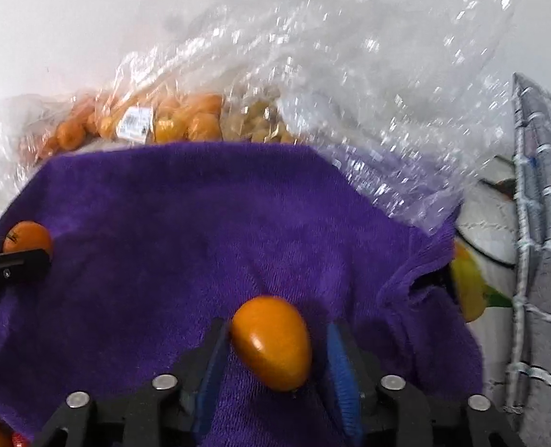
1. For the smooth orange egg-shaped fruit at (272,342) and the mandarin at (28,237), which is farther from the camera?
The mandarin is the farther one.
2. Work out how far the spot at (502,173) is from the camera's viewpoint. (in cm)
21.8 centimeters, roughly.
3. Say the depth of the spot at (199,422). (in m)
Around 0.061 meters.
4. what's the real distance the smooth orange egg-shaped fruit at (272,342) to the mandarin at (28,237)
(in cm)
18.3 centimeters or so.
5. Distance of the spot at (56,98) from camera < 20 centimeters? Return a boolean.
false
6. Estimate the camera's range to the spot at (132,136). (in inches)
About 10.9 inches from the camera.
